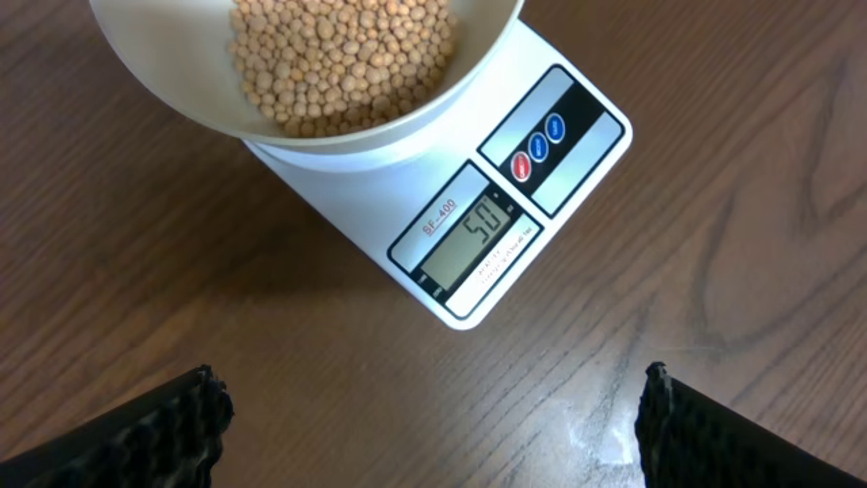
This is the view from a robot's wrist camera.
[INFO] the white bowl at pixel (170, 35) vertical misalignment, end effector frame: up 7 cm
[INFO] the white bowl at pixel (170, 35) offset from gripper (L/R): left 12 cm
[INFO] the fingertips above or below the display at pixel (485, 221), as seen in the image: below
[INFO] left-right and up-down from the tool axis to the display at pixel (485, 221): right 3 cm; down 2 cm
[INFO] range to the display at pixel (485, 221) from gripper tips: 15 cm
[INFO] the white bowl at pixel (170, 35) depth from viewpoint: 19 cm
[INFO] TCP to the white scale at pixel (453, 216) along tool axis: 15 cm
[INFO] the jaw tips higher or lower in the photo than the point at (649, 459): higher
